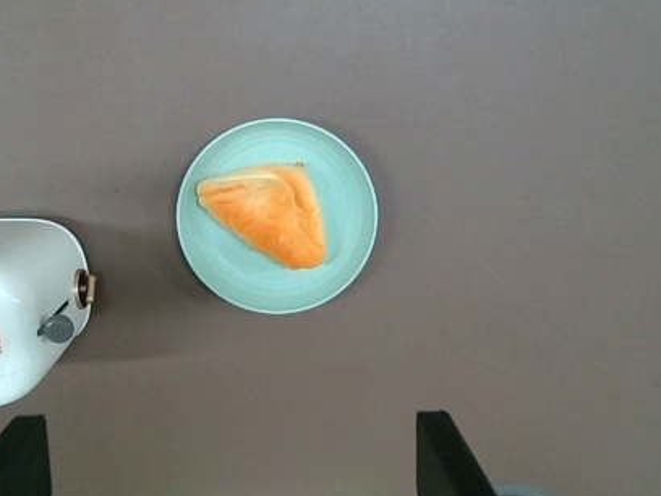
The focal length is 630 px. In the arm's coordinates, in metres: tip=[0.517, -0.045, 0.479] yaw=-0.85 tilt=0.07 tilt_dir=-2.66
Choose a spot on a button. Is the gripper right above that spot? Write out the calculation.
Button: at (55, 328)
Where the gripper would land: (277, 153)
Gap right in the picture ≈ -0.183 m
Gap up in the picture ≈ -0.122 m
Picture right, in the arm's axes = (cos(yaw), sin(yaw)) = (cos(-0.85), sin(-0.85)) = (0.660, -0.751)
Picture up, in the arm's axes = (-sin(yaw), cos(yaw)) = (0.751, 0.660)
Move = gap right * picture right + gap up * picture up = -0.183 * (0.660, -0.751) + (-0.122) * (0.751, 0.660) = (-0.212, 0.057) m
Target = tip + move = (0.517, -0.045) + (-0.212, 0.057) = (0.305, 0.012) m
Length of the move = sqrt((-0.212)^2 + 0.057^2) = 0.220 m
Lined up (within 0.02 m)? 0.220 >= 0.02, so no
